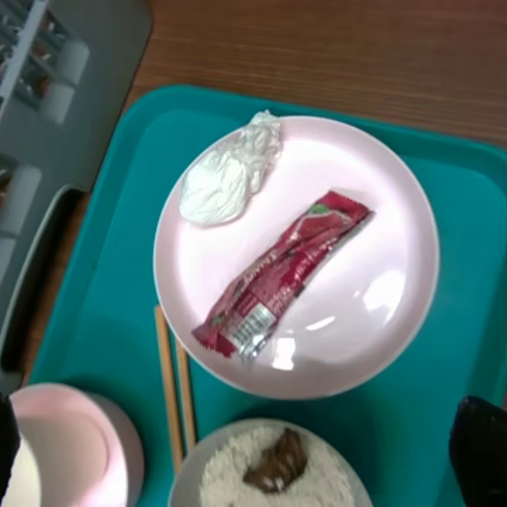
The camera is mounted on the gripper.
- What would a ruler say the red wrapper at column 280, row 276 is, lengthwise?
(A) 13.1 cm
(B) 32.0 cm
(C) 8.4 cm
(D) 20.5 cm
- A
- Taking depth into account, what's the distance between the white plate at column 376, row 303 and the brown scrap at column 275, row 458?
(A) 7.2 cm
(B) 4.6 cm
(C) 17.6 cm
(D) 11.2 cm
- D
- Does a 6 cm opening suffice to grasp the red wrapper at column 280, row 276 across its width?
(A) Yes
(B) No
- A
- In three-dimensional space, how far apart are the red wrapper at column 280, row 276 and the white tissue at column 230, row 175?
(A) 4.8 cm
(B) 17.2 cm
(C) 11.3 cm
(D) 7.4 cm
- D
